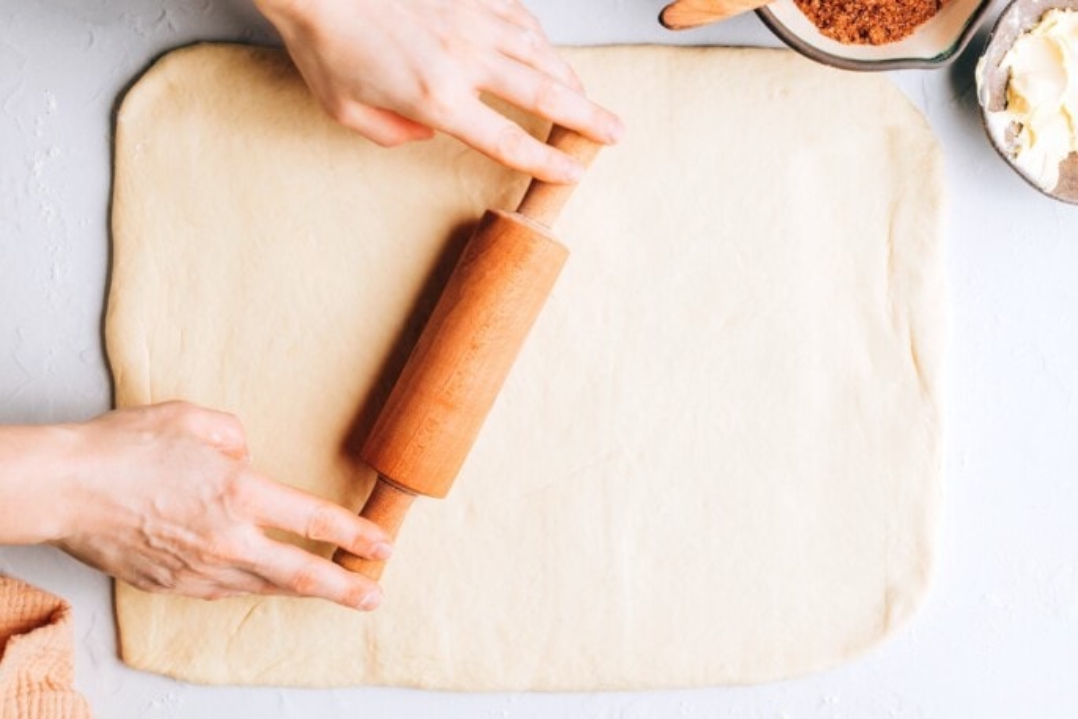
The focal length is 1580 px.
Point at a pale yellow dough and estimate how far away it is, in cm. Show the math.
Location: (617, 405)
Opposite edges: (107, 323), (938, 411)
Apparent span = sqrt((938 - 107)**2 + (411 - 323)**2) = 836 px
Actual span ~ 43.0 cm
Depth = focal length * actual span / apparent span = 1580 * 43.0 / 836 = 81.3 cm
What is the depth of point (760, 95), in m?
0.814
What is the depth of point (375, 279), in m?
0.812
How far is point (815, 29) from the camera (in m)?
0.797
